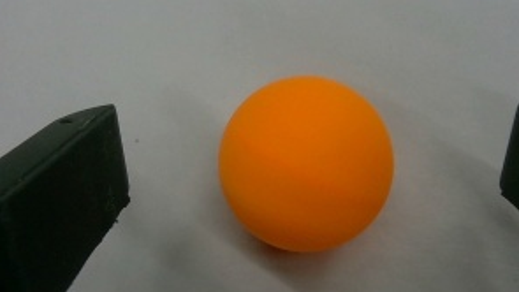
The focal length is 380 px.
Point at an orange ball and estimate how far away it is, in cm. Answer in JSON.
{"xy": [307, 148], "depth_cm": 7.9}
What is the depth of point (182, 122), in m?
0.119
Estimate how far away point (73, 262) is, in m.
0.068
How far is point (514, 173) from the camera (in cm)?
8.3
